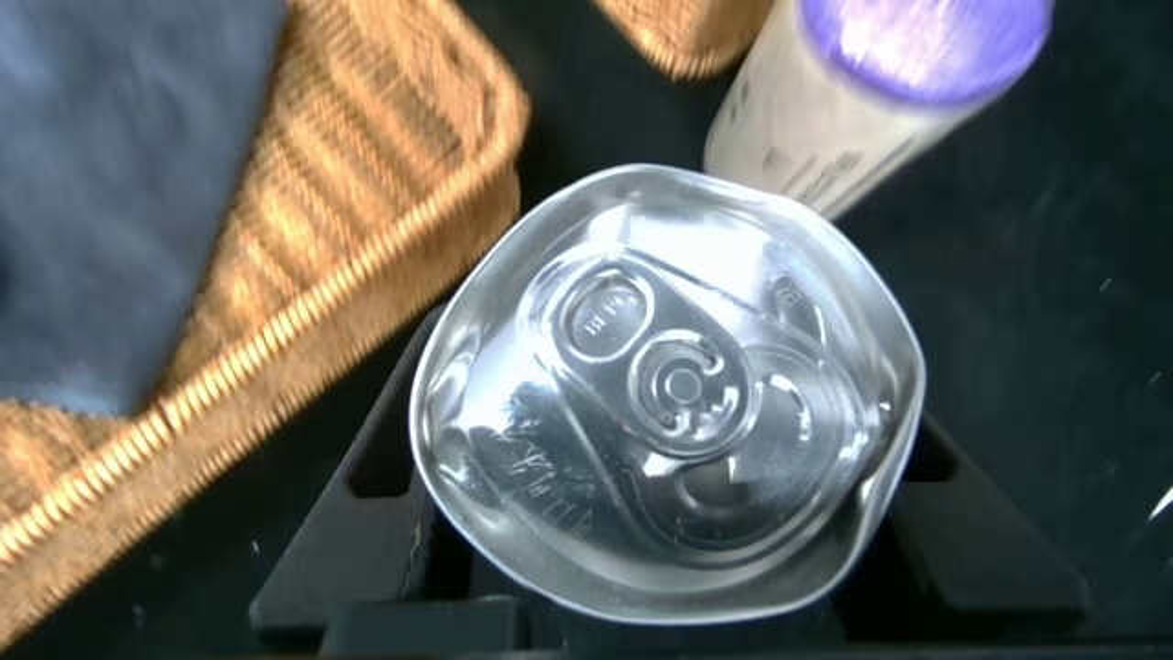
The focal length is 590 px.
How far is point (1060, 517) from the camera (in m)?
0.237
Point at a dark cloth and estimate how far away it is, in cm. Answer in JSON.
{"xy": [132, 74], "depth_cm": 19.9}
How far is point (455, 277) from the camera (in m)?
0.231
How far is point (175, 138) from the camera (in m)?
0.205
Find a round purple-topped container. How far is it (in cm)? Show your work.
Position in the image: (939, 52)
Opposite edges: (820, 53), (1038, 53)
Span in pixels = 1038 - 820 = 218 px
True span ≈ 5.3 cm
Distance from the camera = focal length * true span / span in pixels = 590 * 5.3 / 218 = 14.3 cm
